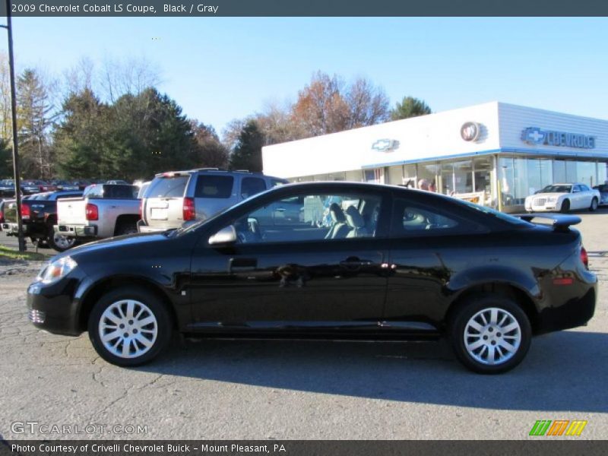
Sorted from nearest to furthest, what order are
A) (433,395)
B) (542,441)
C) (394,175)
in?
(542,441)
(433,395)
(394,175)

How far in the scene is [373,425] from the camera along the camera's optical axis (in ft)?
11.2

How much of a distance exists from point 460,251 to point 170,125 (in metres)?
55.1

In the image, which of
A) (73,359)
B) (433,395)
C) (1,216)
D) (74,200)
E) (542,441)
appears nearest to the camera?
(542,441)

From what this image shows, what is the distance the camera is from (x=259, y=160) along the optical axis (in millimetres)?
65812

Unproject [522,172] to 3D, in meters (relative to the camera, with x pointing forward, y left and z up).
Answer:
(28.14, -12.33, 3.15)

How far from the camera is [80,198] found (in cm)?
1170

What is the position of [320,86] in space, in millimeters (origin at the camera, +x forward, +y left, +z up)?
(69500, -2277, 19753)

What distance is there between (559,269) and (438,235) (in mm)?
1067

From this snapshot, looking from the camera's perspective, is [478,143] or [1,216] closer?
[1,216]

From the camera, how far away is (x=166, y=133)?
180 feet

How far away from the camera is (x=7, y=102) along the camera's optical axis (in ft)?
202

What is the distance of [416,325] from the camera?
4.33 metres

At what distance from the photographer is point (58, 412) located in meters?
3.59

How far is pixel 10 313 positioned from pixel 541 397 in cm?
624

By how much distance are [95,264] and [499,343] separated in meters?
3.58

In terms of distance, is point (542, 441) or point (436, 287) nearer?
point (542, 441)

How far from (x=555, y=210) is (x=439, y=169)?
8.47 metres

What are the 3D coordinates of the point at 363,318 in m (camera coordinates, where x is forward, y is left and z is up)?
(4.34, -0.52, -0.79)

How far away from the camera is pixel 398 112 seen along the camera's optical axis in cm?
6969

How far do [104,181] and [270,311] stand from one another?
48.9 m

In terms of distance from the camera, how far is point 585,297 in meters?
4.41

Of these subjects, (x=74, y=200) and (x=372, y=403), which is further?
(x=74, y=200)
